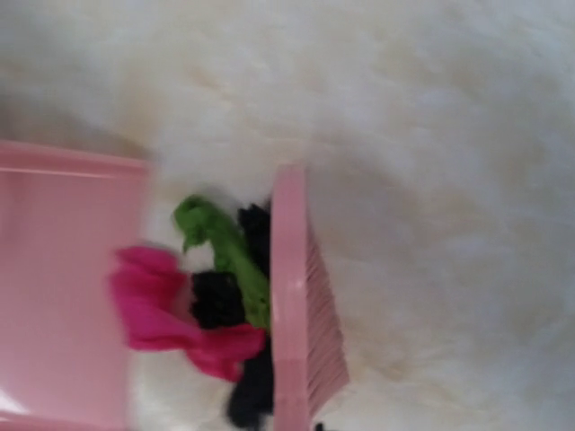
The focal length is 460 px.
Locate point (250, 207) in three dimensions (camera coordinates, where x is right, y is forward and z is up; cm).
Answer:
(-1.6, 22.5, 0.4)

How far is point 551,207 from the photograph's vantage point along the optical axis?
253mm

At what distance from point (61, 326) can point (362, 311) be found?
0.506 feet

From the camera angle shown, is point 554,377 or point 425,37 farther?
point 554,377

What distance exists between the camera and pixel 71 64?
0.209 m

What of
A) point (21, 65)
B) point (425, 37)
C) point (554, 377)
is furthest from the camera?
point (554, 377)

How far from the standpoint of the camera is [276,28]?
22.4cm

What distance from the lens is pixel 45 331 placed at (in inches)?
8.30

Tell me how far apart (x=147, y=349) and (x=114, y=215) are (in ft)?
0.218

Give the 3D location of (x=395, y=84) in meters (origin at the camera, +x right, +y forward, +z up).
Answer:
(0.060, 0.235, 0.070)

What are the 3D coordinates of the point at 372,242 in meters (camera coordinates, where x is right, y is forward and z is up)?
(0.046, 0.236, -0.014)

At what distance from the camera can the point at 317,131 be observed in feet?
0.753

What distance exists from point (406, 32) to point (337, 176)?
0.089 m

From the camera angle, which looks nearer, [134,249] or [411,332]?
[134,249]

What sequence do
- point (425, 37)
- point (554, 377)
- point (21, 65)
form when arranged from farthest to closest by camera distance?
point (554, 377) → point (425, 37) → point (21, 65)

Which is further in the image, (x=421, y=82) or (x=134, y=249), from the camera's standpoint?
(x=421, y=82)

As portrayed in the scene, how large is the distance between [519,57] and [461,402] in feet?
0.681

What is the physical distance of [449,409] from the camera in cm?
24.6

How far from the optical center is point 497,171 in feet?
0.809

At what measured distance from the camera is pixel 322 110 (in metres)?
0.230

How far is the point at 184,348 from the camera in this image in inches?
8.37

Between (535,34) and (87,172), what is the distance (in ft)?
0.883
